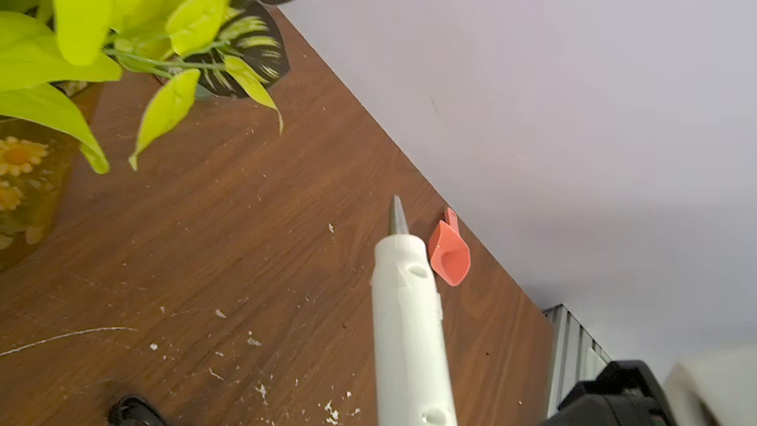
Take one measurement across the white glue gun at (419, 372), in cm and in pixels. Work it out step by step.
Physical span ≈ 2.3 cm
Opposite edges: (376, 379), (447, 368)
Span in pixels = √((447 - 376)² + (379 - 368)²) = 72 px
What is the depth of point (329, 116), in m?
0.579
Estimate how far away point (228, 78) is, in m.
0.202
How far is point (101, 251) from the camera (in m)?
0.322
